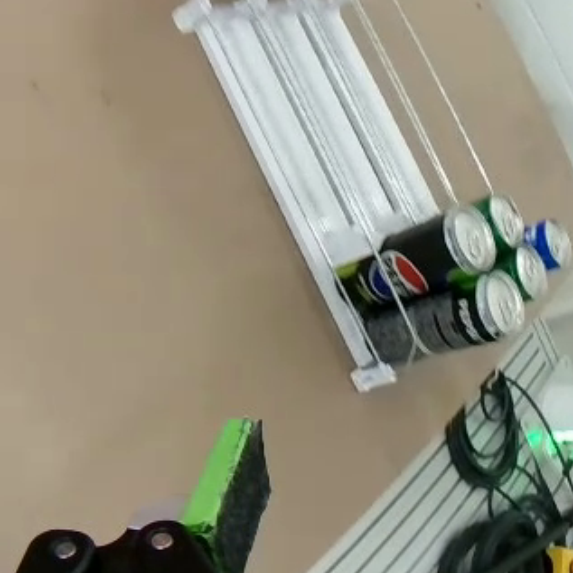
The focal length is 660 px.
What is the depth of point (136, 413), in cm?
41.6
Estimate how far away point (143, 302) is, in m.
0.45
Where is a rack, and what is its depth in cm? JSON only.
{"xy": [346, 176], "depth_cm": 63.4}
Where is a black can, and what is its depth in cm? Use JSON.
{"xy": [481, 315], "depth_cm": 49.0}
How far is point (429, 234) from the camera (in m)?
0.50
